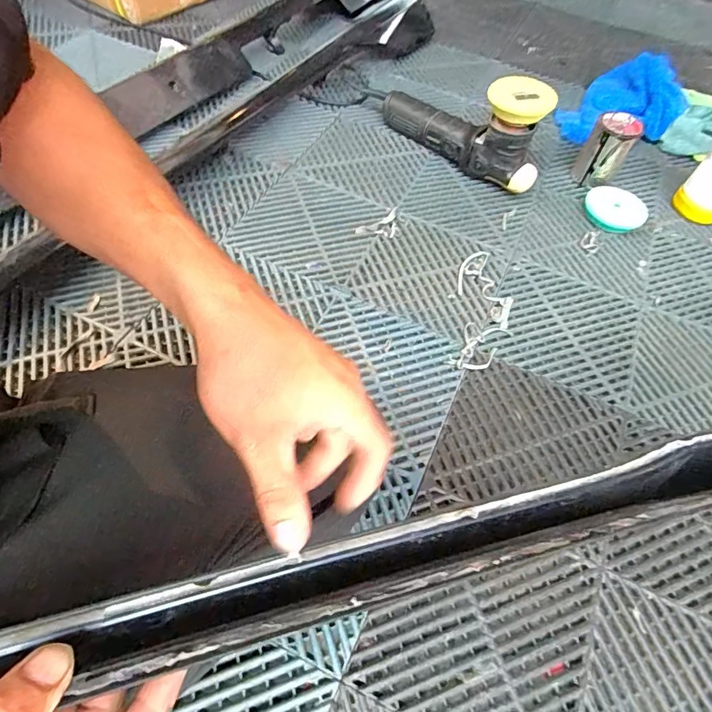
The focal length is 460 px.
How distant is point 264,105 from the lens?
2.875ft

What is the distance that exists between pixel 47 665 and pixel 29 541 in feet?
0.448

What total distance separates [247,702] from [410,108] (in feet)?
2.860

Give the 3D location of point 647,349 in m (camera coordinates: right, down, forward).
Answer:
(0.400, -0.008, 0.633)

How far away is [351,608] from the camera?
0.228m

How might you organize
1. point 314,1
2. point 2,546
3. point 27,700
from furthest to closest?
point 314,1 > point 2,546 > point 27,700

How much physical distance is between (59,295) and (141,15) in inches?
29.75

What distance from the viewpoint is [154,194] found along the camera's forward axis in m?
0.267

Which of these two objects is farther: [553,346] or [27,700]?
[553,346]

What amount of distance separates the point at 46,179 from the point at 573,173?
2.817ft

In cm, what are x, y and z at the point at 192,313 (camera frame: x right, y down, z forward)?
(-8.3, -2.2, 23.5)

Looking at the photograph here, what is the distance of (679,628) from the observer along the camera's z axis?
453 mm

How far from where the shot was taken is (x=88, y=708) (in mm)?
233

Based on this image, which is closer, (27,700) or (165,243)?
(27,700)

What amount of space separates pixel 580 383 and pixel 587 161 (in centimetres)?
44.5

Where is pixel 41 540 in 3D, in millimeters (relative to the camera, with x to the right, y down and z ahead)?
(-207, 121, 304)

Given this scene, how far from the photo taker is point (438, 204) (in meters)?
0.776

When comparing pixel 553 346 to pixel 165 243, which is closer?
pixel 165 243

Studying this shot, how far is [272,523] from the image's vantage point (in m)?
0.231

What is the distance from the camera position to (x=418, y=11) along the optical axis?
3.472 feet

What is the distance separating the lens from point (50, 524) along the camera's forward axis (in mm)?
310

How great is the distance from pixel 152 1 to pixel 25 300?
774mm

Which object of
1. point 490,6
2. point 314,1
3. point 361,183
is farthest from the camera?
point 490,6
